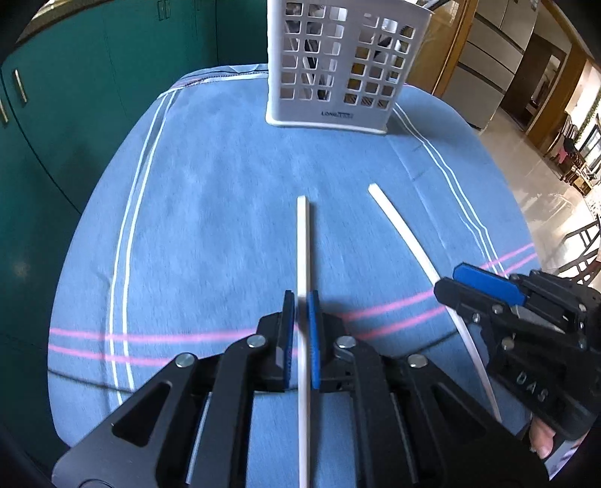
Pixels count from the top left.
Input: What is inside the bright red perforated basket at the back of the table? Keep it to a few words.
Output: The basket is white, not red.
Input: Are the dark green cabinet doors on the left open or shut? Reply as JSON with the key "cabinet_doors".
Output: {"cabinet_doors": "shut"}
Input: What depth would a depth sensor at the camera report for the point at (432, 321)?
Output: Approximately 13.4cm.
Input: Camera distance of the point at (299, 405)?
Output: Around 10.2cm.
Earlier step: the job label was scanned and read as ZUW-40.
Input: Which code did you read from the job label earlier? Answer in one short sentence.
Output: The job label read ZUW-40.
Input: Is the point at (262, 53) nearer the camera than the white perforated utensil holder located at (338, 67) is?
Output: nope
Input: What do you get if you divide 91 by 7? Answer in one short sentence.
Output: 91 divided by 7 is 13.
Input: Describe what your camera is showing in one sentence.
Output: A black gripper reaches over a blue surface with white and pink lines, where two thin white sticks lie near a white perforated basket, while a second gripper is at the right.
